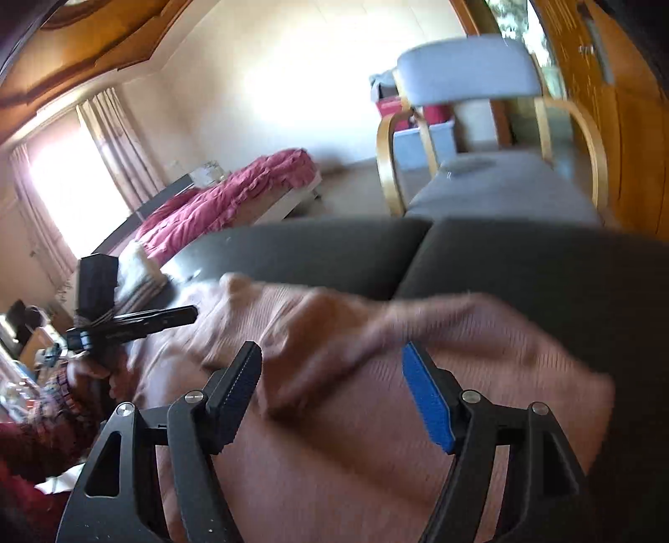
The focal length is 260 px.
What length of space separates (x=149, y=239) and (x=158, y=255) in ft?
1.798

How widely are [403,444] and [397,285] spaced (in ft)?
0.633

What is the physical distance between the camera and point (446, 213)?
0.517 m

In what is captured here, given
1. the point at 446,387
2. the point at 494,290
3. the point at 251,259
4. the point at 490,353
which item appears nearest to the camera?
the point at 446,387

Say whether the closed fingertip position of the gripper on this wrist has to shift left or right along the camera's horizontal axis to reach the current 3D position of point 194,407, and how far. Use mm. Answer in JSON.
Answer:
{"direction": "left", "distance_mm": 44}

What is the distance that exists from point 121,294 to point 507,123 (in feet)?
9.158

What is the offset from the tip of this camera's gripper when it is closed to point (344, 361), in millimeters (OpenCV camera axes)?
(11, 34, 75)

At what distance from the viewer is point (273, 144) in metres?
2.801

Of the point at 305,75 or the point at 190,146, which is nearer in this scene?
the point at 305,75

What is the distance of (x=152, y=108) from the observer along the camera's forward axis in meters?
2.419

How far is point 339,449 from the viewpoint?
0.492 feet

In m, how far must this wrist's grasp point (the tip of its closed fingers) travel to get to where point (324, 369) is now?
0.083

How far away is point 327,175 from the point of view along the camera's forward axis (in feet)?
9.508

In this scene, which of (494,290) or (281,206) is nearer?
(494,290)

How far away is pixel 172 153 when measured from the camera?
288.2 cm

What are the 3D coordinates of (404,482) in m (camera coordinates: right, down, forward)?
(0.045, 0.127, 0.115)

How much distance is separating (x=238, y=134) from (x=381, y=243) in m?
3.351

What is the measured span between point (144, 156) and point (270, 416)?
12.390 ft

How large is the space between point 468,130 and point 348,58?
131.1 centimetres

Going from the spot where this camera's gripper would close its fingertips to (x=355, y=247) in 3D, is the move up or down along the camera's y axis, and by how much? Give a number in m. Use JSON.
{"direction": "up", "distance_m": 0.080}

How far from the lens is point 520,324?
0.169 metres

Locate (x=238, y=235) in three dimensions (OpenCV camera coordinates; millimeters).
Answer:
(-254, -114, 669)

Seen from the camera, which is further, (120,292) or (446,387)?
(120,292)

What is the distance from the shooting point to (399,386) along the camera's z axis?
17.4 centimetres

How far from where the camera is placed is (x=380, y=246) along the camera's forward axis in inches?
14.31

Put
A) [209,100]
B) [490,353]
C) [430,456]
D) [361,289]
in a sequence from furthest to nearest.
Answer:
[209,100]
[361,289]
[490,353]
[430,456]

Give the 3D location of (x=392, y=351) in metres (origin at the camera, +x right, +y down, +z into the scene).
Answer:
(0.051, 0.060, 0.199)
